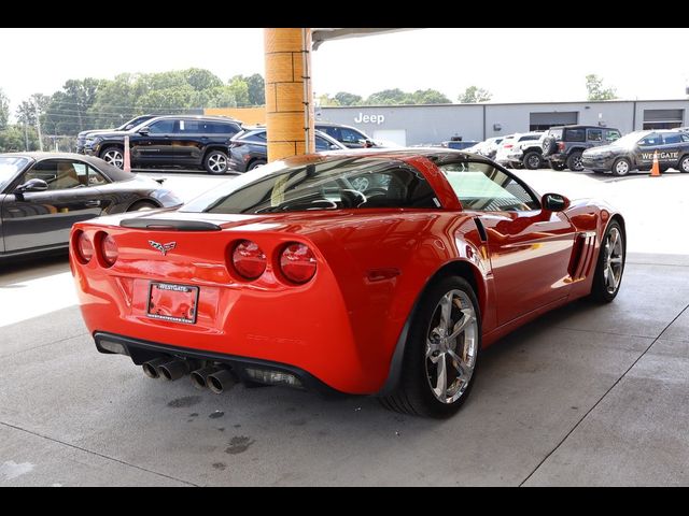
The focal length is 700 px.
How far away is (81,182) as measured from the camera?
26.7 feet

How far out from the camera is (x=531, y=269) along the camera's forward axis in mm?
4195

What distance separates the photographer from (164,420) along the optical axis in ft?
11.4

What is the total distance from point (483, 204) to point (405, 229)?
40.0 inches

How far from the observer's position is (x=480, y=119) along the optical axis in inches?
1944

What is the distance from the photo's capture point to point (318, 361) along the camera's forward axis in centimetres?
287

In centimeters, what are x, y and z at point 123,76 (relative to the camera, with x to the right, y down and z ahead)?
(-2111, -1731, 6638)

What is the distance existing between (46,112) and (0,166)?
2090 centimetres

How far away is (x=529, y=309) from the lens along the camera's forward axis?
168 inches

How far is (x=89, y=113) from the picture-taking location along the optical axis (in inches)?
1220

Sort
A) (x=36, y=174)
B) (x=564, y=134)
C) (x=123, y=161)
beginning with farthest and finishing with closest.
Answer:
1. (x=564, y=134)
2. (x=123, y=161)
3. (x=36, y=174)

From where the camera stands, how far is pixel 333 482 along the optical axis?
2803mm

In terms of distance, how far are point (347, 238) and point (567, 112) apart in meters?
50.1

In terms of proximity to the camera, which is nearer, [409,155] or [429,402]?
[429,402]

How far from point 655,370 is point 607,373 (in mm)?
287

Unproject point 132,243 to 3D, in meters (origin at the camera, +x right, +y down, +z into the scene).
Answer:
(-0.98, -0.07, 3.23)

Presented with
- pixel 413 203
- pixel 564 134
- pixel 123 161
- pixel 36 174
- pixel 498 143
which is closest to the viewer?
pixel 413 203

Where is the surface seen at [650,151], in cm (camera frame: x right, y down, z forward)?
(965, -337, 2191)

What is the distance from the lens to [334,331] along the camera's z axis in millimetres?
2828

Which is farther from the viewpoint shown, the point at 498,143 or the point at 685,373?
the point at 498,143

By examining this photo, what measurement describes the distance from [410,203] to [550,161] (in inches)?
886

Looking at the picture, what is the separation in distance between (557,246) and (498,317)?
3.03 ft
